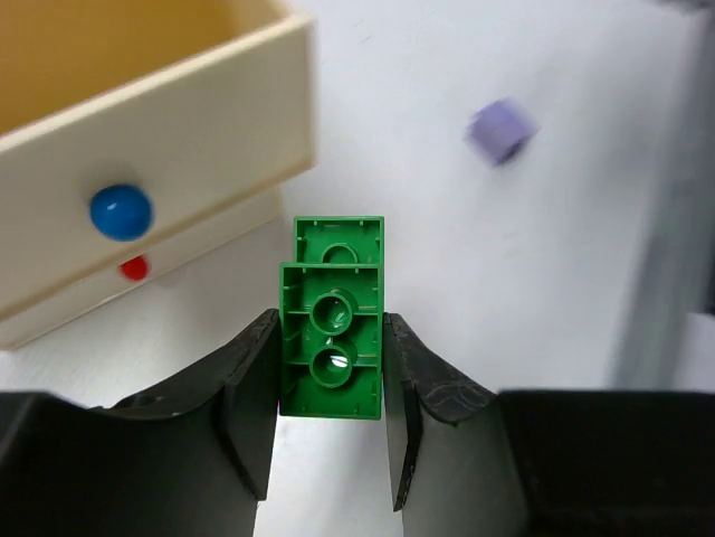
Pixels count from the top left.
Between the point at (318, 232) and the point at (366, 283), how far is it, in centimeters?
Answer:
2.7
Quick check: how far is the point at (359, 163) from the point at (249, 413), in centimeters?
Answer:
30.9
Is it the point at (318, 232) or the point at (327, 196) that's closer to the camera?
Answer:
point at (318, 232)
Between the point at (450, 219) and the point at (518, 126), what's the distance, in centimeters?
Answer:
9.4
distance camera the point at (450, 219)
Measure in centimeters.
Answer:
36.5
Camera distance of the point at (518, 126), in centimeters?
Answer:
35.8
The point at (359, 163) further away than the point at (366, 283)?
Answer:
Yes.
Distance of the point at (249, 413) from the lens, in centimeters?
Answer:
9.6
